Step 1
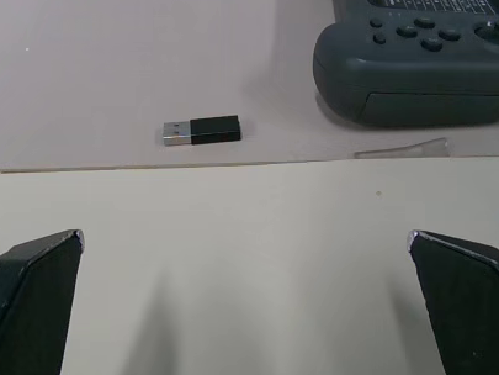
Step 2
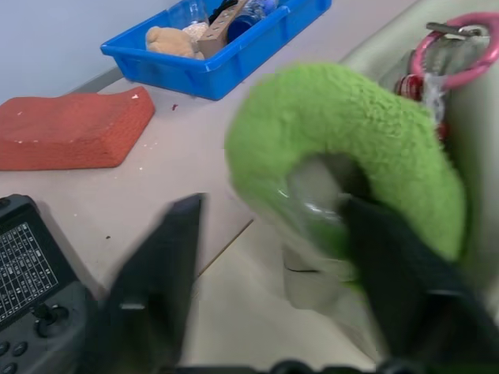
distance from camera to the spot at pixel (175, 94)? 46.8 cm
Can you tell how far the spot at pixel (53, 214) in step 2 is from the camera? 33.6 cm
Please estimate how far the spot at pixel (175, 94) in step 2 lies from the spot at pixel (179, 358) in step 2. 43.5 cm
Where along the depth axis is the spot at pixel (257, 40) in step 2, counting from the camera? 43.5 cm
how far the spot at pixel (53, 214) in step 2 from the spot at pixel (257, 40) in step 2 33.9 cm
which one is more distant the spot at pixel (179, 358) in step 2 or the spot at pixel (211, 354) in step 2 The spot at pixel (211, 354) in step 2
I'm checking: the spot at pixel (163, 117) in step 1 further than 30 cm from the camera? No
